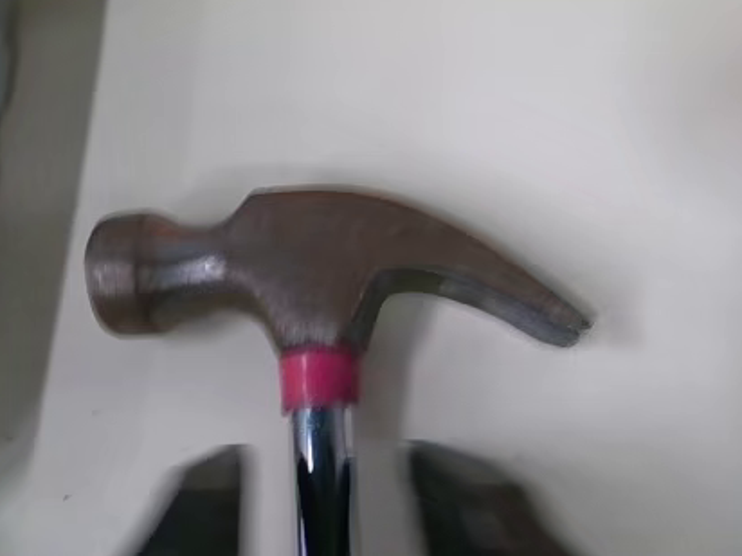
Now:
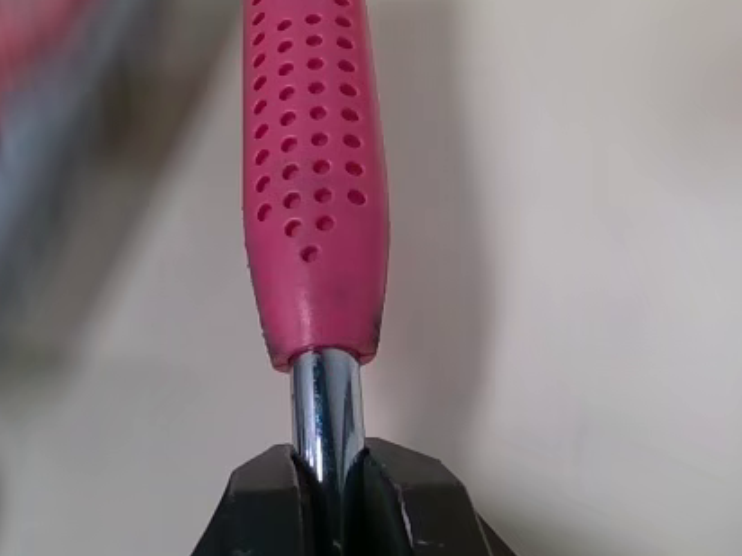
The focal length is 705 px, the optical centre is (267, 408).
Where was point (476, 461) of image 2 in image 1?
[460, 402]
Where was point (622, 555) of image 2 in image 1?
[643, 472]
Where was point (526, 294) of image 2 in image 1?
[479, 186]
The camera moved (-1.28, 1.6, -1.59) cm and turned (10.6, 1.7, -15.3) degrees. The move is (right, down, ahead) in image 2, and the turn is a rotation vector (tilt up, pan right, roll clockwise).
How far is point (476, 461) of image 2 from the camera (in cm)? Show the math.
In image 1: (460, 402)
Lens distortion: small
With the camera's turn undone = (460, 402) rotated by (-10.6, -1.7, 15.3) degrees = (419, 581)
Shift in y = 581 − 461 = 120 px
Pixels from centre = 581 − 408 = 173 px
Depth = (focal length × move down − pixels from centre × move ahead) ÷ shift = (705 × 1.6 − 173 × (-1.59)) ÷ 120 = (1128 − (-275.07)) ÷ 120 = 1403.07 ÷ 120 = 11.7 cm
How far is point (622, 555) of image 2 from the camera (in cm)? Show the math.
In image 1: (643, 472)
Lens distortion: small
With the camera's turn undone = (643, 472) rotated by (-10.6, -1.7, 15.3) degrees = (585, 703)
Shift in y = 703 − 555 = 148 px
Pixels from centre = 703 − 408 = 295 px
Depth = (focal length × move down − pixels from centre × move ahead) ÷ shift = (705 × 1.6 − 295 × (-1.59)) ÷ 148 = (1128 − (-469.05)) ÷ 148 = 1597.05 ÷ 148 = 10.8 cm
